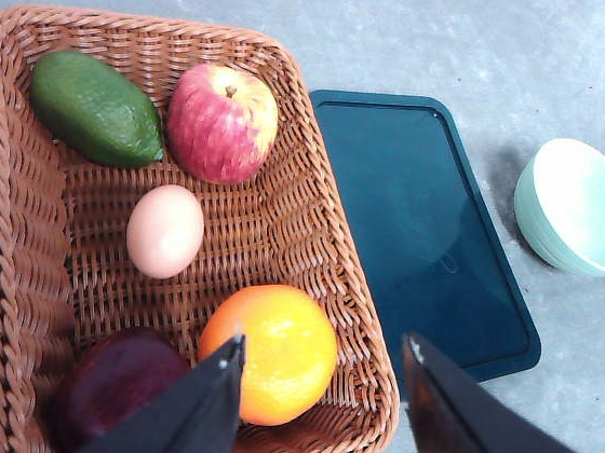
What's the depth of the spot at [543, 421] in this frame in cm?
38.8
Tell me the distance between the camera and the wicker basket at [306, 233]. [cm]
33.5
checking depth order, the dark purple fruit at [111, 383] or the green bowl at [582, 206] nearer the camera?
dark purple fruit
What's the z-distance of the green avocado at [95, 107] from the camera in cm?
29.7
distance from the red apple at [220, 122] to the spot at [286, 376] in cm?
15.5
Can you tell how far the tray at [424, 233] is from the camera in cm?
42.4
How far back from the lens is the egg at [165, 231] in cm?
29.0
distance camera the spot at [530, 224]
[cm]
44.2
